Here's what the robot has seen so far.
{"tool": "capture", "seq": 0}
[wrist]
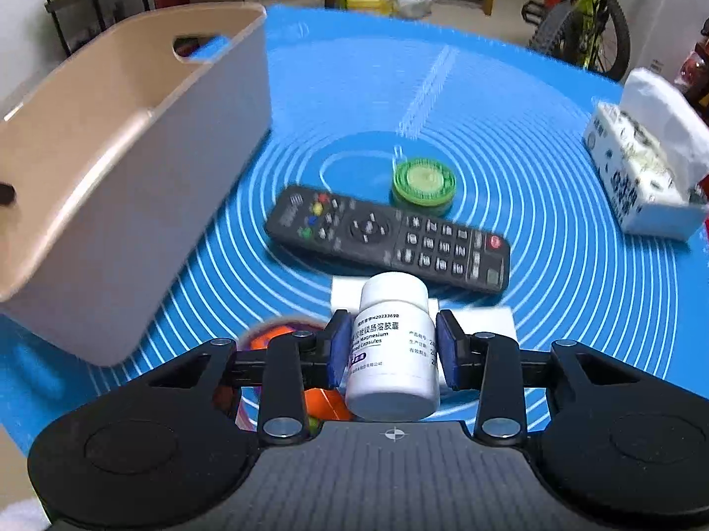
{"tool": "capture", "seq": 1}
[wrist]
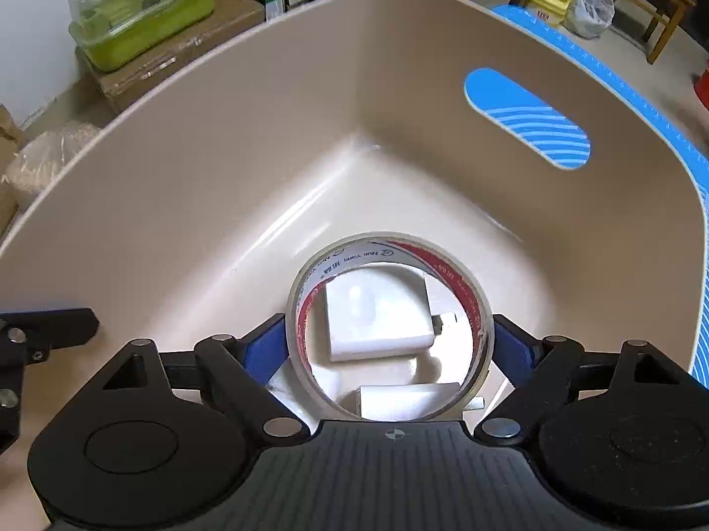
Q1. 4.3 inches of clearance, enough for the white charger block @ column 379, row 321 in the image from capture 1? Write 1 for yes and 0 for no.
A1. 1

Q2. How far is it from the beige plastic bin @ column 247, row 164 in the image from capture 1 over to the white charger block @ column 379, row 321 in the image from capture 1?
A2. Around 4.0 inches.

